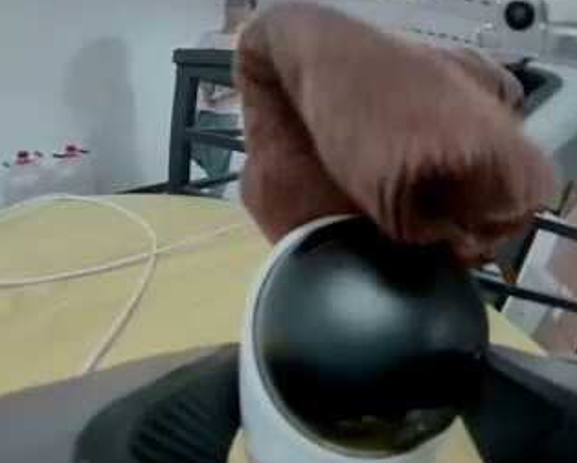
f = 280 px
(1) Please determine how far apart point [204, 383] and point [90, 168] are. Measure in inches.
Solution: 81 inches
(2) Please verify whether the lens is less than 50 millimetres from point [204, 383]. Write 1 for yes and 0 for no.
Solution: 0
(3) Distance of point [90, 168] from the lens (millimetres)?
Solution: 1655 millimetres
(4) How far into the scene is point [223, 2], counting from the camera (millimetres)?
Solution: 1958 millimetres
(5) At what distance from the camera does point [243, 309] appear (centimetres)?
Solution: 19 centimetres
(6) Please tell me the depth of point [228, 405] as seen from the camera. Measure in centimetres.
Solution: 11 centimetres
